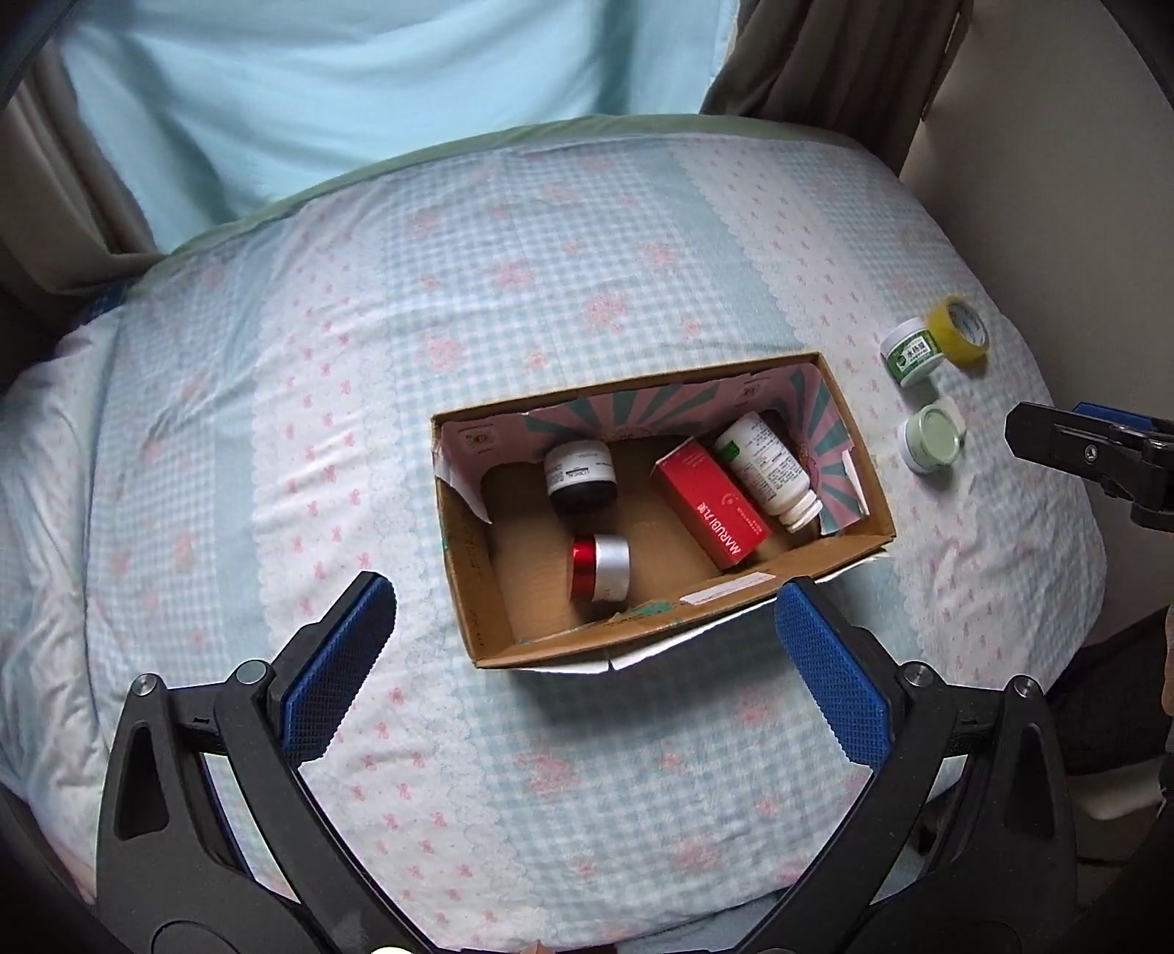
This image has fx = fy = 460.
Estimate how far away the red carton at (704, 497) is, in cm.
37.2
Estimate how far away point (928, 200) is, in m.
0.690
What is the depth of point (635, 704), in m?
0.323
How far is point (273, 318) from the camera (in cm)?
44.4
